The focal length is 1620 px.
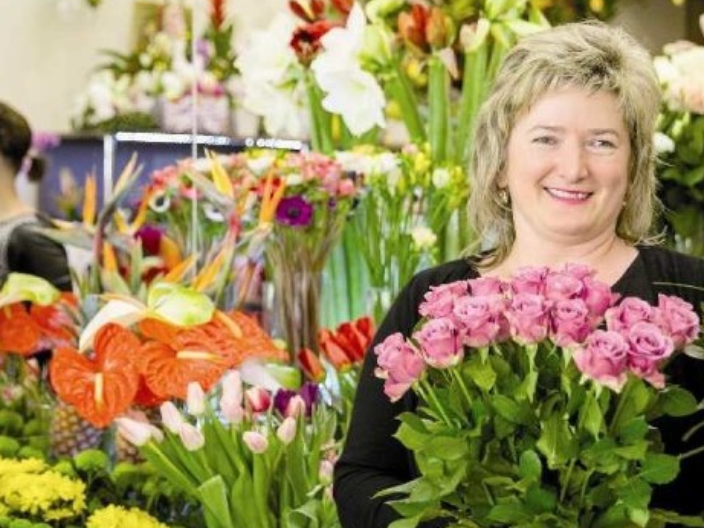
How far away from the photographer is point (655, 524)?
5.01ft

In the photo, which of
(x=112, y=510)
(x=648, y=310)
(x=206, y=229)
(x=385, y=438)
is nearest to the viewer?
(x=648, y=310)

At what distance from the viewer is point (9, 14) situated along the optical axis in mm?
2559

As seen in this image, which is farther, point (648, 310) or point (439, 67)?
point (439, 67)

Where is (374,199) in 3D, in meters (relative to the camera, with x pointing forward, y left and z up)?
(2.65, -0.04, 0.11)

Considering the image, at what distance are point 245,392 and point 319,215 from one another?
414 mm

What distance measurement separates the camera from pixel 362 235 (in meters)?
2.68

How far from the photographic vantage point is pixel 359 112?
2.67 m

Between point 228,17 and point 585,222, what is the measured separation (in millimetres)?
1355

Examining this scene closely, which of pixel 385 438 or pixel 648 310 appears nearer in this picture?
pixel 648 310

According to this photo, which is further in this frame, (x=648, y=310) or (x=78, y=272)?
(x=78, y=272)

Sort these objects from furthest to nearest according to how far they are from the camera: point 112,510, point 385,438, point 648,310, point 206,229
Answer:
point 206,229
point 112,510
point 385,438
point 648,310

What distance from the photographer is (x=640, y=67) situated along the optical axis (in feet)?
5.80

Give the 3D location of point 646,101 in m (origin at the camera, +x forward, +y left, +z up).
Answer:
(1.76, -0.32, 0.18)

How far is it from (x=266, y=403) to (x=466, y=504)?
0.79 m

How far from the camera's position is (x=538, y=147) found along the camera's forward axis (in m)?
1.73

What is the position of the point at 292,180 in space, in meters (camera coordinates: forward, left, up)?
(2.52, 0.09, 0.13)

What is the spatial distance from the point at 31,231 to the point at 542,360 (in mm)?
1276

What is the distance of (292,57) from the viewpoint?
2.74 metres

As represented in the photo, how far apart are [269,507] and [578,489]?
0.86m

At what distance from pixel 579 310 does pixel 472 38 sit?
133cm

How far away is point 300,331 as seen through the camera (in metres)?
2.64

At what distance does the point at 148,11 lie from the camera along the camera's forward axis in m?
2.78
